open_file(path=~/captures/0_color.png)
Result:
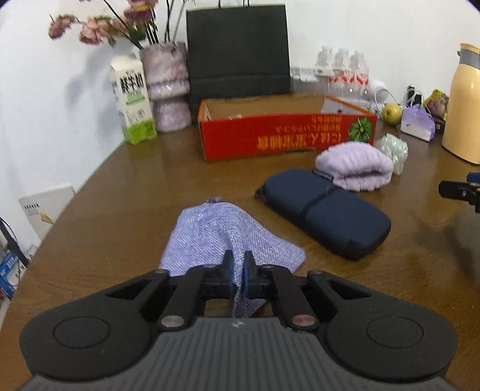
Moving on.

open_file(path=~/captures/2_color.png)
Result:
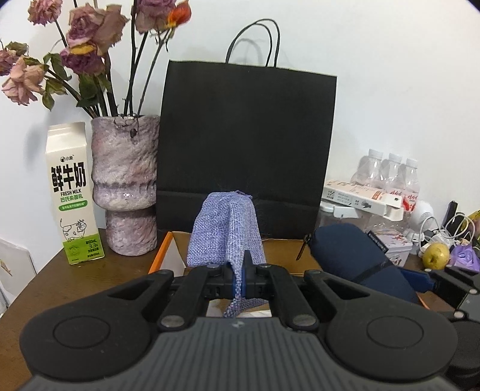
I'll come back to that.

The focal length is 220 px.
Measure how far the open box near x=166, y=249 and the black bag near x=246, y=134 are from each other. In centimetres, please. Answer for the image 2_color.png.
19.3 centimetres
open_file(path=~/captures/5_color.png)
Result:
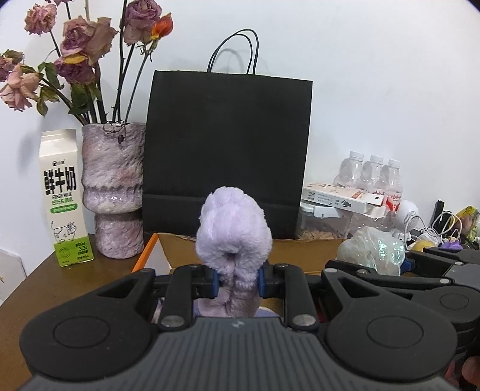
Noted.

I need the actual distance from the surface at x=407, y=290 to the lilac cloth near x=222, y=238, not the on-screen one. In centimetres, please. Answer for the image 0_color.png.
16.4 centimetres
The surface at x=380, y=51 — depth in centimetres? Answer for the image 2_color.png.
34.8 centimetres
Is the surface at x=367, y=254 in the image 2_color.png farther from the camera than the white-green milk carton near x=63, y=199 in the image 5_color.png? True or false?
false
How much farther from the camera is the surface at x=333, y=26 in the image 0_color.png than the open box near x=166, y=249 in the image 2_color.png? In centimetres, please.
22.5 centimetres
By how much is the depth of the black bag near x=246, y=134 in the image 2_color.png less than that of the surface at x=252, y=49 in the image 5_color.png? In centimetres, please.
7.7 centimetres
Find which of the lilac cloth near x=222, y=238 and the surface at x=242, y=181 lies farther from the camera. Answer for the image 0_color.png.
the surface at x=242, y=181
